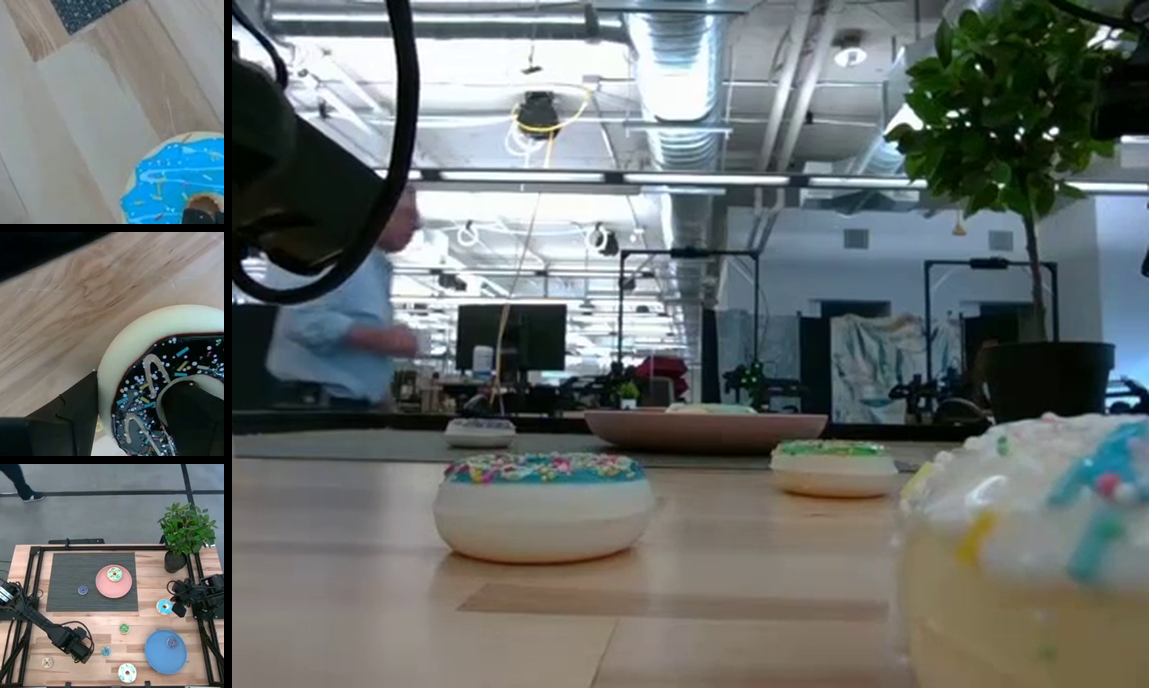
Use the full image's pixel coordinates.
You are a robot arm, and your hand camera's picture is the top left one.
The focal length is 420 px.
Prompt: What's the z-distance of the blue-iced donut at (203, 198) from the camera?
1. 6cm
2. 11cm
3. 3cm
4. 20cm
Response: 4

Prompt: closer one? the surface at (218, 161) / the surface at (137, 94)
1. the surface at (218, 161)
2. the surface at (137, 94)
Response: 1

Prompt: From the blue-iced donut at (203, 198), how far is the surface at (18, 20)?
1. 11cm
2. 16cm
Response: 2

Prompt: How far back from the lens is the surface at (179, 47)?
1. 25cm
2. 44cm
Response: 1

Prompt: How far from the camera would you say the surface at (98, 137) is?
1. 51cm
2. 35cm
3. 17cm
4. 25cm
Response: 4

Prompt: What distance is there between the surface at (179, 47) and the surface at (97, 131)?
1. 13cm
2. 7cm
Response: 2

